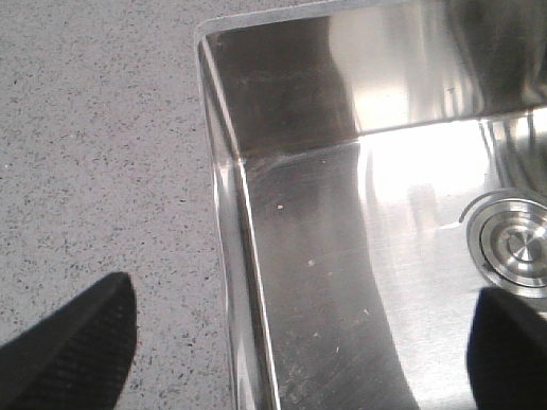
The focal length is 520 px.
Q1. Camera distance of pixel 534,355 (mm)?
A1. 90 millimetres

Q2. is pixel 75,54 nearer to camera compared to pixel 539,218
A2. yep

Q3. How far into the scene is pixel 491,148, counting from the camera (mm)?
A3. 580 millimetres

